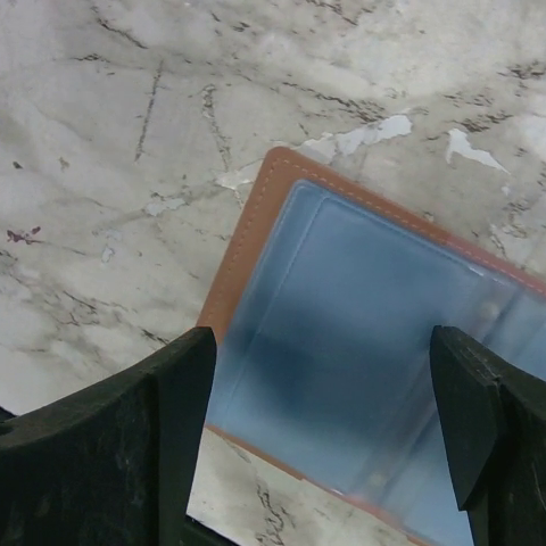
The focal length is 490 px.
Prompt: Going 0.039 metres along the direction the fingers point: short of the card holder at pixel 372,273 still?
Response: nope

Prompt: What lateral offset do the fingertips have to make up to be aligned with the card holder at pixel 372,273 in metres? Tell me briefly.
Response: I'd say 0.015 metres right.

